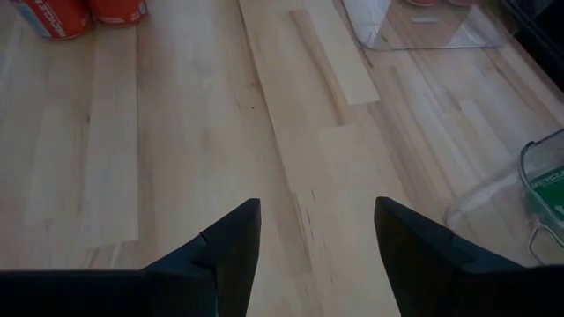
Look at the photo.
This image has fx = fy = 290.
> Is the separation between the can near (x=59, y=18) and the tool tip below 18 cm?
No
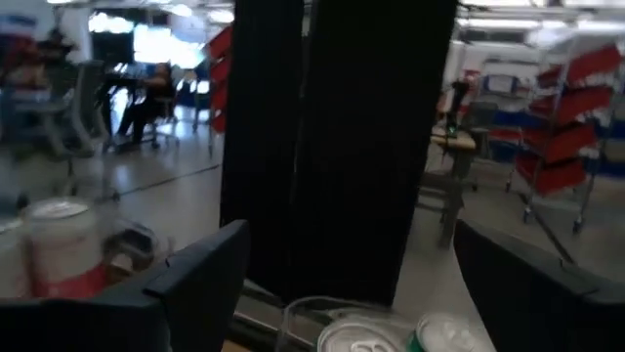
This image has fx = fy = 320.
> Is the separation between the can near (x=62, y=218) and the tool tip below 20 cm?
No
